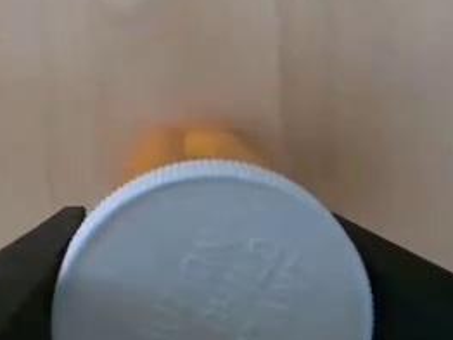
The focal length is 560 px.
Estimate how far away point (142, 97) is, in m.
0.153
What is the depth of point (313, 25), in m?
0.149
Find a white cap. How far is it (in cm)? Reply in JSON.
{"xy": [213, 316], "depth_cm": 7.5}
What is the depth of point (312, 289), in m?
0.074
